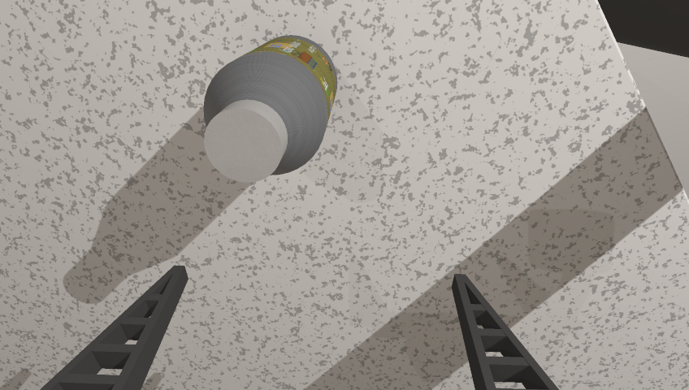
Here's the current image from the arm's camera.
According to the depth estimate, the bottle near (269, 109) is 161 mm from the camera.
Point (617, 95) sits 260 mm from the camera.
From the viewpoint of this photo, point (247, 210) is 311 mm away.
